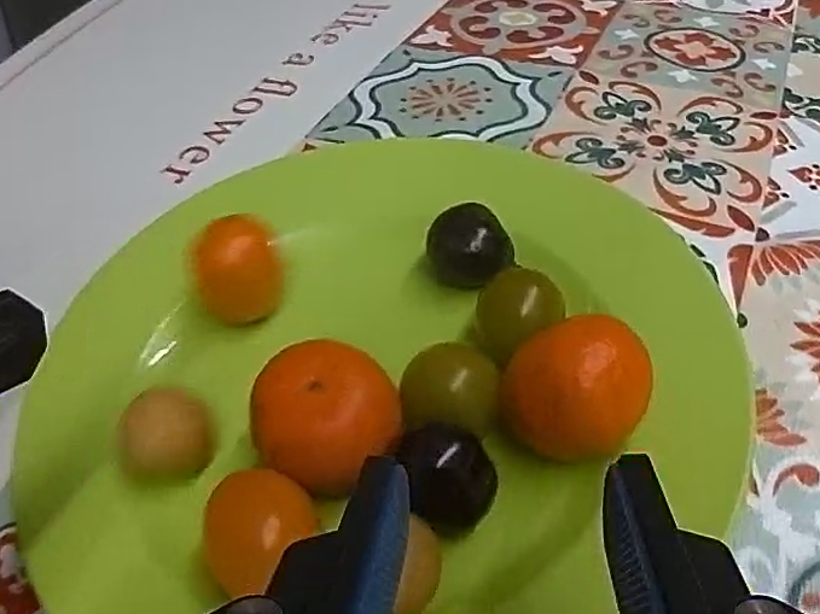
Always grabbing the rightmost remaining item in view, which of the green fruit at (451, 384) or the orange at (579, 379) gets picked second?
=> the green fruit
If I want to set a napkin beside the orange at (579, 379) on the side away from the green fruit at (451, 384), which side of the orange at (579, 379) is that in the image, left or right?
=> right
